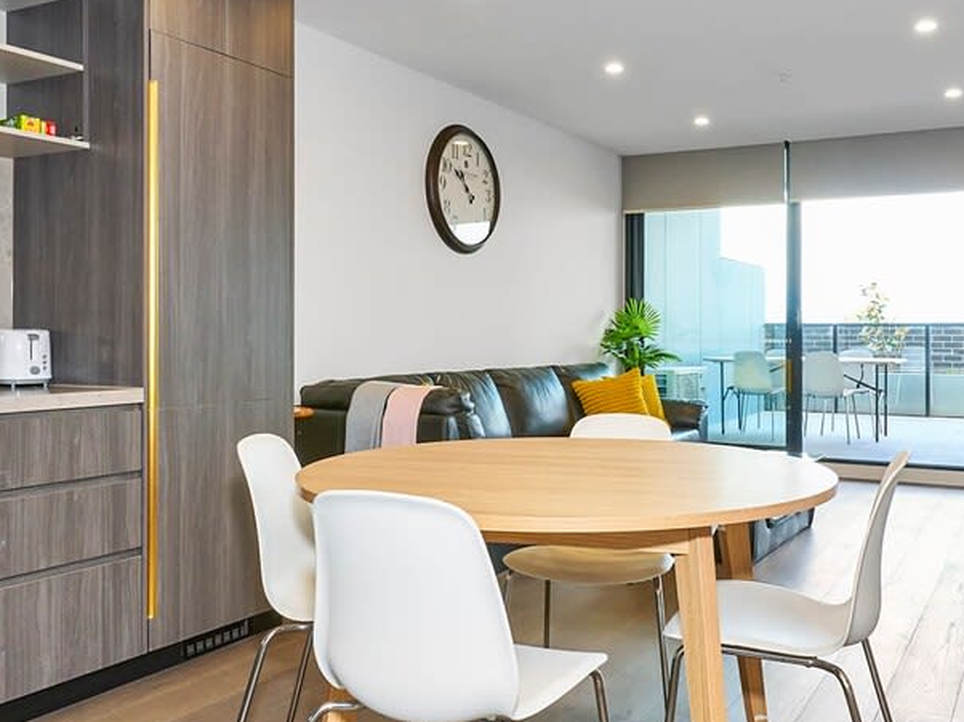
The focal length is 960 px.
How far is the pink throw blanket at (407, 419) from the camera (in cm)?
382.0
